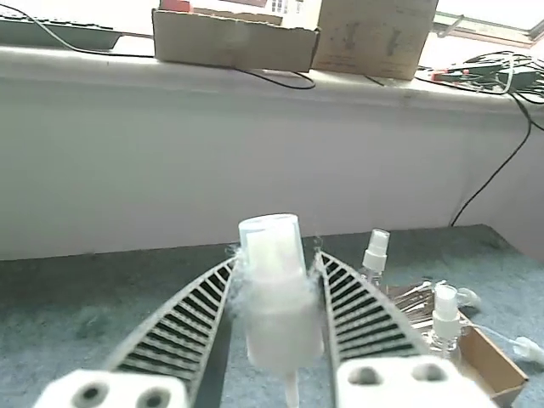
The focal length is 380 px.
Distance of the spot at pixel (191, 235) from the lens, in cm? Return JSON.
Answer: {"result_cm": 57.8}
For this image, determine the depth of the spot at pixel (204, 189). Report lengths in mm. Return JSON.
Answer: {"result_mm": 550}
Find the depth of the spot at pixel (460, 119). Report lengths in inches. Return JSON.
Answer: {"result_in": 25.9}
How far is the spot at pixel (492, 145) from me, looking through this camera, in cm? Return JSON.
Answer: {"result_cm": 71.4}
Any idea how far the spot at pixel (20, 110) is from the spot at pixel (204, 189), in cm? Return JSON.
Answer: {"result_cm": 23.5}
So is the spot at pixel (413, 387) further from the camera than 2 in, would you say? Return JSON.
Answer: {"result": true}
